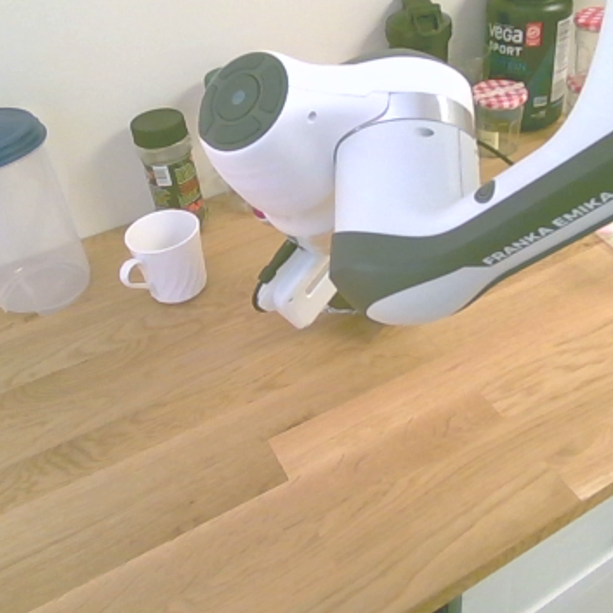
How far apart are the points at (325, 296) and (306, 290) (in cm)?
3.2
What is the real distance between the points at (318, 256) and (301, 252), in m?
0.018
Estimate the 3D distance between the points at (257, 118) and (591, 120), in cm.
19.5
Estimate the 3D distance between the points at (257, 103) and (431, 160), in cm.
11.1
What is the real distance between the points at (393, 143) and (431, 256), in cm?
8.2
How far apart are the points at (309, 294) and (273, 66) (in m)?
0.232
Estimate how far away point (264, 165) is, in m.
0.421
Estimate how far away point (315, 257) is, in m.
0.568
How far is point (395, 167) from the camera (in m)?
0.408
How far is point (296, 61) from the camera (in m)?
0.422
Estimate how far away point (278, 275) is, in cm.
56.4
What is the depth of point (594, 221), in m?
0.346
